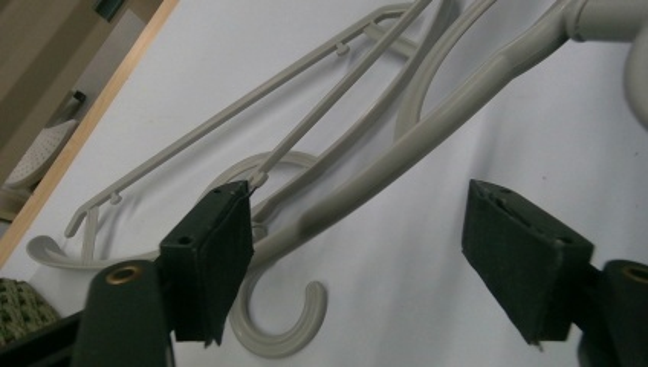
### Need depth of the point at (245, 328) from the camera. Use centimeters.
19.7 centimeters

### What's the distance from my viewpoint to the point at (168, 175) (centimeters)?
29.4 centimeters

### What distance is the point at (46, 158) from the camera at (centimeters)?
149.8 centimeters

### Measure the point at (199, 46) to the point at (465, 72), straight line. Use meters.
0.288 meters

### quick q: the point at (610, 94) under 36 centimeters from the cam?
Yep

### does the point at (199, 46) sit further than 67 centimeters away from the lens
Nope

